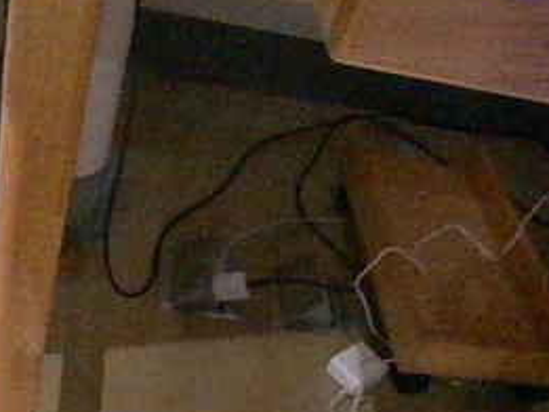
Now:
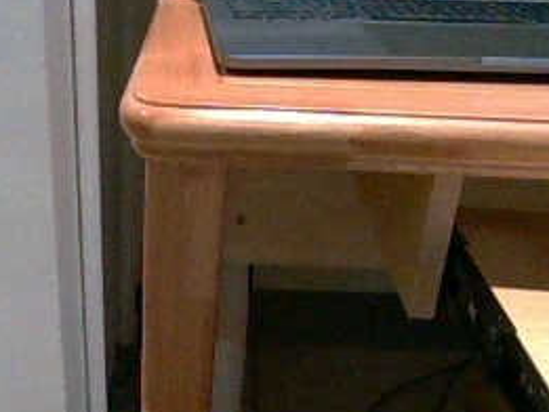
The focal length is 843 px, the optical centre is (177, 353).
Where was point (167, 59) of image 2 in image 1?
out of view
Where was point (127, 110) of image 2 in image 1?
out of view
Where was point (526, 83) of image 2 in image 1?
out of view
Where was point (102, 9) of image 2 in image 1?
out of view
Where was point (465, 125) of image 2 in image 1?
out of view
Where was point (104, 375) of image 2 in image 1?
out of view
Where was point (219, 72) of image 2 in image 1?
out of view
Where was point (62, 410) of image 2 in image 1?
out of view
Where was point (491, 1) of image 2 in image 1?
out of view
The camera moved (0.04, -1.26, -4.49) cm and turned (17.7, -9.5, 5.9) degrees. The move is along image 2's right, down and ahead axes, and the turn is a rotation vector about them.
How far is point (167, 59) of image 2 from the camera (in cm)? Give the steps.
Same point in image 1: out of view, so can't triangulate
Depth by eye ~ 42.3 cm
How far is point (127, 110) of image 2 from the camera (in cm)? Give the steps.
Same point in image 1: out of view, so can't triangulate
Depth by eye ~ 36.1 cm
